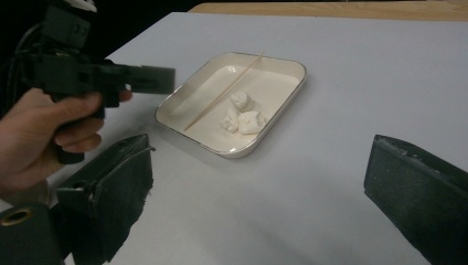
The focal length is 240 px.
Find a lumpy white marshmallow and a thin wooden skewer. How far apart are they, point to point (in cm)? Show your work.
Lumpy white marshmallow: at (252, 120), depth: about 24.4 cm
Thin wooden skewer: at (203, 113), depth: about 29.5 cm
Gap across the image: about 5.7 cm
Depth gap = 29.5 - 24.4 = 5.1 cm
Straight-line distance = sqrt(gap across the image^2 + depth gap^2) = sqrt(5.7^2 + 5.1^2) = 7.6 cm
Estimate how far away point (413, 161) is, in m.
0.070
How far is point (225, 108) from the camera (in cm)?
28.8
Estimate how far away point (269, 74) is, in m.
0.307
